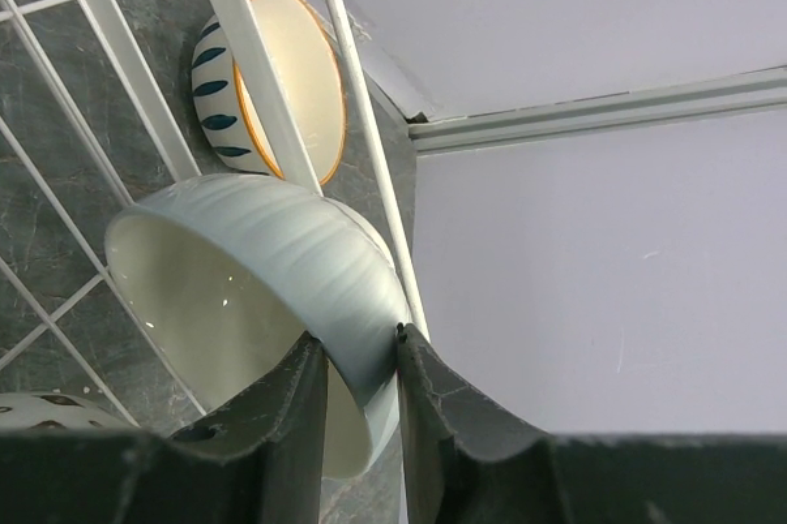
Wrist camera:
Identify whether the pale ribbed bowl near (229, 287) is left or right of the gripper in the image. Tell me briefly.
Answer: Compared with the jaws, the pale ribbed bowl near (229, 287) is off to the left.
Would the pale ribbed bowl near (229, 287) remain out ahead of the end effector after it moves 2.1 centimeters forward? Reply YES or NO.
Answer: YES
